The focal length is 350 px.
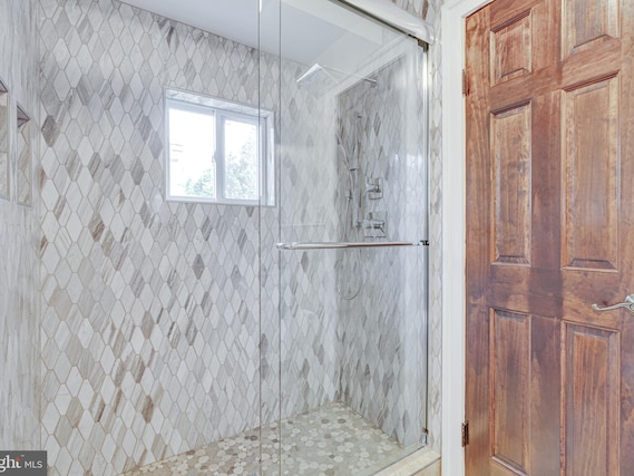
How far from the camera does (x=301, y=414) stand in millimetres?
1611

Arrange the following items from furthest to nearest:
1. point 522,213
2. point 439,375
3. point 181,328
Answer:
point 181,328 > point 439,375 > point 522,213

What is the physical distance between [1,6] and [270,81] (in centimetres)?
94

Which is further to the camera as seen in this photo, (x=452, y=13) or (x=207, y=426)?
(x=207, y=426)

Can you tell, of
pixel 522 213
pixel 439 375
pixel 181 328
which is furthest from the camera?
pixel 181 328

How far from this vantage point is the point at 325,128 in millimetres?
1632

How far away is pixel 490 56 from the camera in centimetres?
144

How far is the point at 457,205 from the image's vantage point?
157cm

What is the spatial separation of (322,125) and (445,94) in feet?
1.91

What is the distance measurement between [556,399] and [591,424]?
0.11m

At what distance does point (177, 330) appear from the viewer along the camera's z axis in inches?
84.7

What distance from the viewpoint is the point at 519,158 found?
1340 mm

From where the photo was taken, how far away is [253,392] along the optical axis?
239 cm

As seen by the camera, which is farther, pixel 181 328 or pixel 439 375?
pixel 181 328

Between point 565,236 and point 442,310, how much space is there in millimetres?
609

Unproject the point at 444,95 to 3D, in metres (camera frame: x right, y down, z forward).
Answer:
(0.59, -0.66, 1.61)

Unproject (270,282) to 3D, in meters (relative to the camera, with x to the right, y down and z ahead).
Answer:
(-0.21, 0.20, 1.57)

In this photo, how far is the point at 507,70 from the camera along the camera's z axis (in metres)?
1.37

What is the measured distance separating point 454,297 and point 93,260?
1866 millimetres

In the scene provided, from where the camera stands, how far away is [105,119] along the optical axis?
6.42 ft

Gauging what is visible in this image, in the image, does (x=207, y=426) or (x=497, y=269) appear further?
(x=207, y=426)

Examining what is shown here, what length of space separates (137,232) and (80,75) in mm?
871

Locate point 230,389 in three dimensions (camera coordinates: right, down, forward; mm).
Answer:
(-566, 990, 2312)
